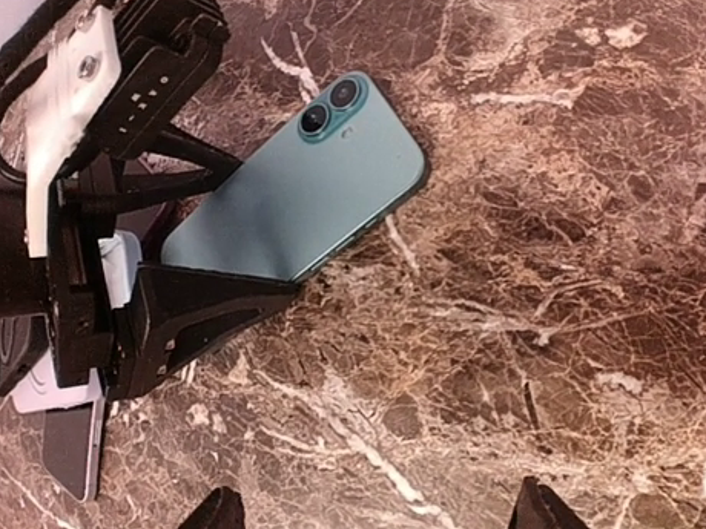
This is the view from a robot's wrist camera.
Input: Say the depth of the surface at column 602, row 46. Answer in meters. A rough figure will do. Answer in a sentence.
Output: The estimated depth of the surface at column 602, row 46 from the camera is 0.18 meters.
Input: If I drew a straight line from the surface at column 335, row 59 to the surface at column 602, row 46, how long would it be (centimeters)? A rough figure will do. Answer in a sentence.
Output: The 3D distance between the surface at column 335, row 59 and the surface at column 602, row 46 comes to 13 centimeters.
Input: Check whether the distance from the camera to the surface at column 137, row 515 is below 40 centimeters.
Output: yes
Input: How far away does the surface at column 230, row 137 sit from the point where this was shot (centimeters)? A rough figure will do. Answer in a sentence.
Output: The surface at column 230, row 137 has a depth from the camera of 27 centimeters.
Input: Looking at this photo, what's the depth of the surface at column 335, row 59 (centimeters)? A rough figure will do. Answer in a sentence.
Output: In camera coordinates, the surface at column 335, row 59 has a depth of 25 centimeters.
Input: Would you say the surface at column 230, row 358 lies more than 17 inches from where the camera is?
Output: no
